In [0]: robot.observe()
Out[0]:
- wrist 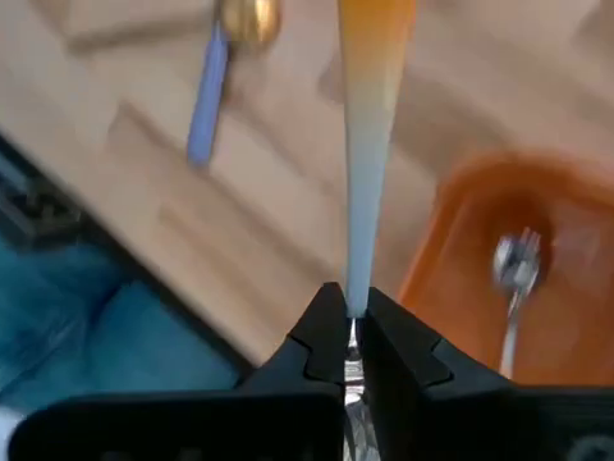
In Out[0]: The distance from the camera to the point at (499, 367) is 25 cm.
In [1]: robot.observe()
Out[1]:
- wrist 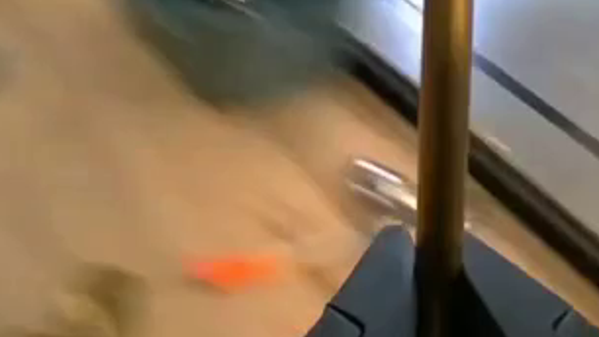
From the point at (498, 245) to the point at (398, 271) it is 32 cm.
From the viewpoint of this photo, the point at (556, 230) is 38 cm away.
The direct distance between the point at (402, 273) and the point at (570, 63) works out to 247 cm.
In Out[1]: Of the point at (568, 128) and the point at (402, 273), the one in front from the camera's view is the point at (402, 273).
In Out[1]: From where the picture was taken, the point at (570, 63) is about 230 cm away.
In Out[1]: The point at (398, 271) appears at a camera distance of 8 cm.
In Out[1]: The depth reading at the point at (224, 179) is 41 cm.
